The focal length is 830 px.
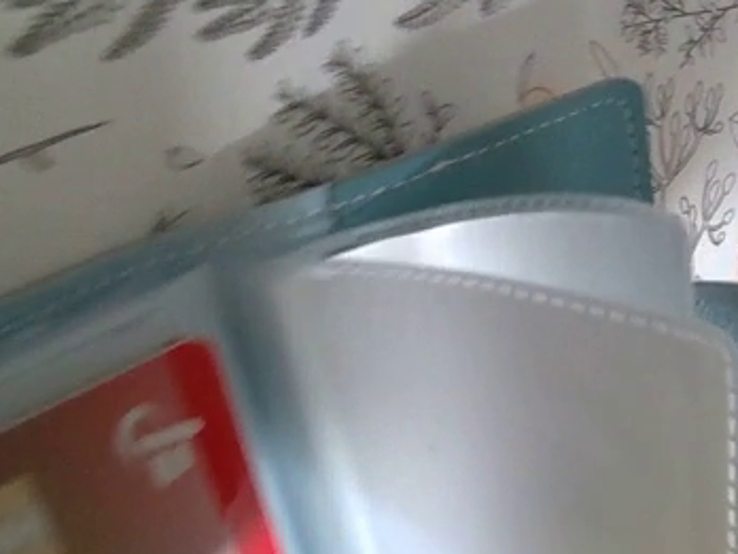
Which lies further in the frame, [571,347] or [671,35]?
[671,35]

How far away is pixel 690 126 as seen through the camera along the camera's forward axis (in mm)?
180

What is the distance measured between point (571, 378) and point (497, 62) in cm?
6.5

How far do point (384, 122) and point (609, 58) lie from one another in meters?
0.06

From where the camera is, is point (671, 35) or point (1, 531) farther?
point (671, 35)

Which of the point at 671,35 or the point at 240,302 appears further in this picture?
the point at 671,35

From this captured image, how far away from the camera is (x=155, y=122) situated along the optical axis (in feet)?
0.34

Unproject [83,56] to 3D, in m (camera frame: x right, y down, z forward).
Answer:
(-0.032, -0.025, 0.097)

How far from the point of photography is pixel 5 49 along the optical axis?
3.60 inches

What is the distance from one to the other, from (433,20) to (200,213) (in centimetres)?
4.9

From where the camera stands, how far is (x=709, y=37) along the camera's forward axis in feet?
0.59

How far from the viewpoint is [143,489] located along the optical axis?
0.09 metres

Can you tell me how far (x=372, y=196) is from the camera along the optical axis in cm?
11.3

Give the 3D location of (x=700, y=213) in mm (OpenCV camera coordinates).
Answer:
(78, -15, 189)

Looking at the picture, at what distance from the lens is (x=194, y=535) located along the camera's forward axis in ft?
0.32

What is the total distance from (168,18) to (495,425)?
63 mm

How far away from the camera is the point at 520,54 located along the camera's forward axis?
14.1 cm

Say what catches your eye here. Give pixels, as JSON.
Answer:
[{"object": "card holder", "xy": [571, 153]}]
